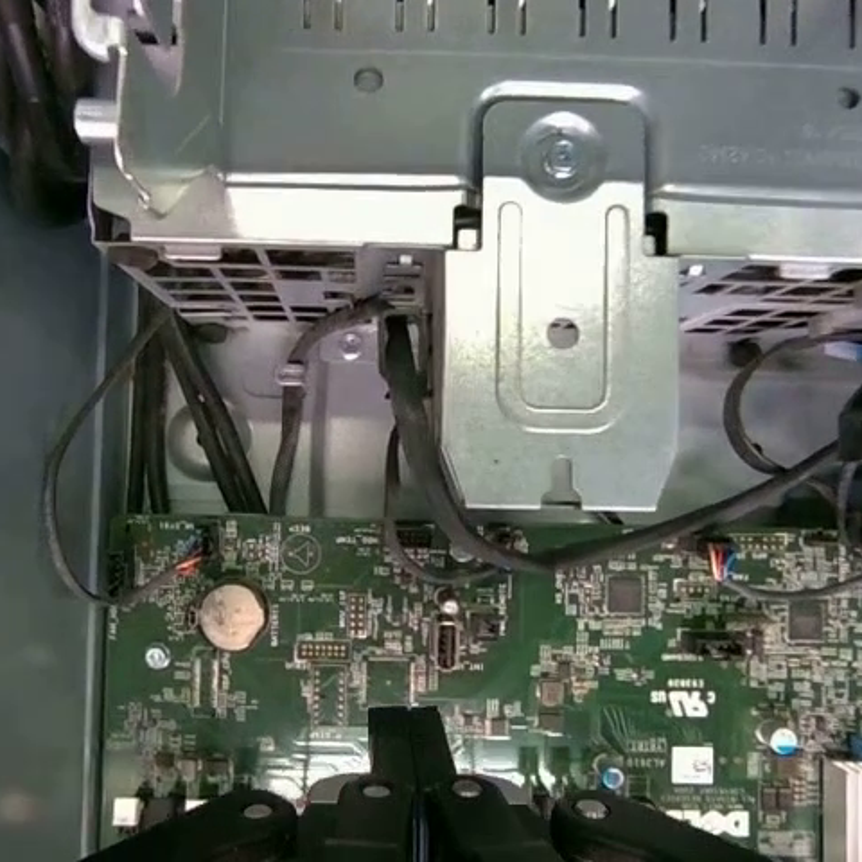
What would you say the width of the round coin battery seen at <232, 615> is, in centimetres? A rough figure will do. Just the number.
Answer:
2
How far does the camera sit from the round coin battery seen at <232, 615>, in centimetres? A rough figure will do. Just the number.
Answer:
22
